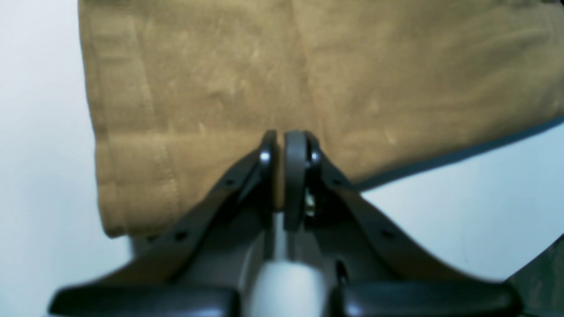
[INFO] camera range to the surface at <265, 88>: 0.13 m
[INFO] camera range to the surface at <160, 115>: 0.12 m
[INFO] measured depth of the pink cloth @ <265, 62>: No pink cloth in view
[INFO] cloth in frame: 1
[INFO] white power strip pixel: Not in frame
